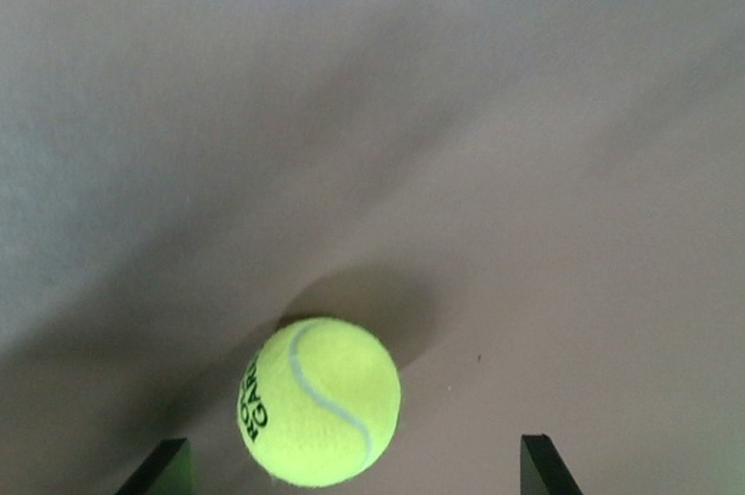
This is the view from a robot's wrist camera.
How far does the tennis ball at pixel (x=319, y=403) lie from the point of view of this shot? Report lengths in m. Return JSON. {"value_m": 0.206}
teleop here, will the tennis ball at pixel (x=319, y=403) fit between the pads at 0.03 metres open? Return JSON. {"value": false}
